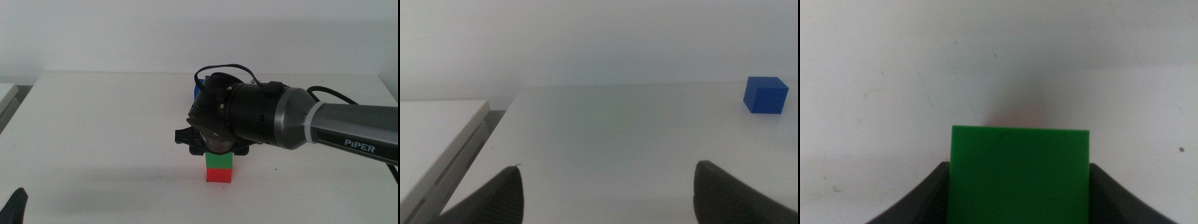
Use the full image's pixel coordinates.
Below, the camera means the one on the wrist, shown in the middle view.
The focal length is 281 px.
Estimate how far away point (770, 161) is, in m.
0.387
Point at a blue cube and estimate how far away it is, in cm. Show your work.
Position in the image: (765, 94)
Edge pixels: (765, 113), (766, 76)
Span in the image = √((766 - 765)² + (113 - 76)²) = 37 px
Real span ≈ 6.6 cm
Depth = focal length × real span / span in the image = 281 × 6.6 / 37 = 50.1 cm
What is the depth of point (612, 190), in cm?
35.3
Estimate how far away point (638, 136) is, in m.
0.454
